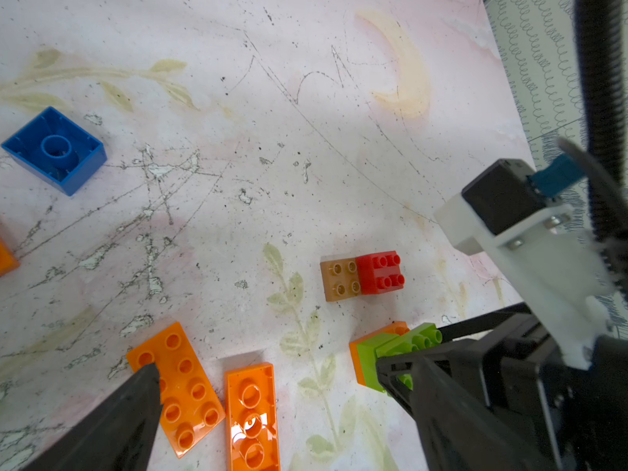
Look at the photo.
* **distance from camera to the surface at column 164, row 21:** 19.9 cm
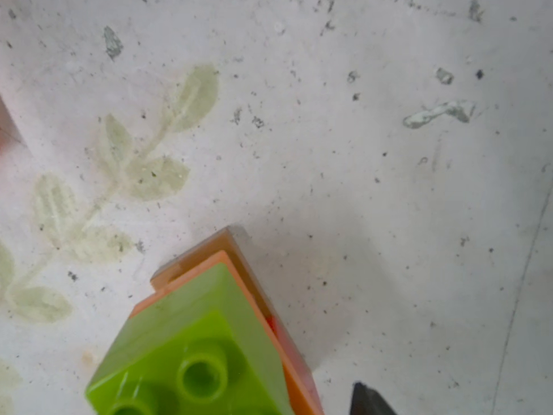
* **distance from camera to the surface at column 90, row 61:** 12.6 cm
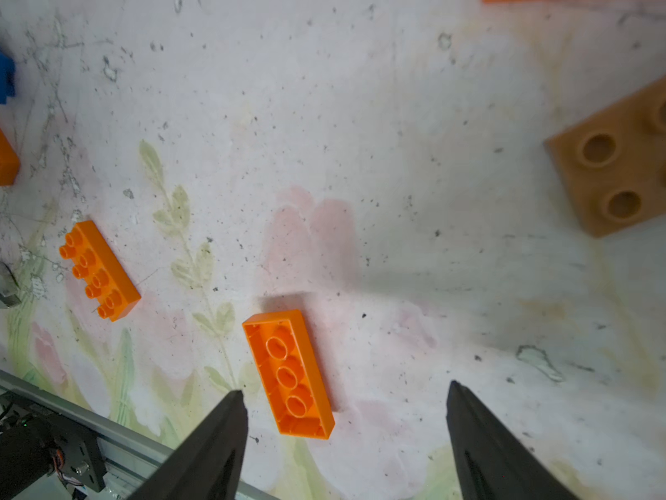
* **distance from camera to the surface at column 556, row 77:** 8.2 cm
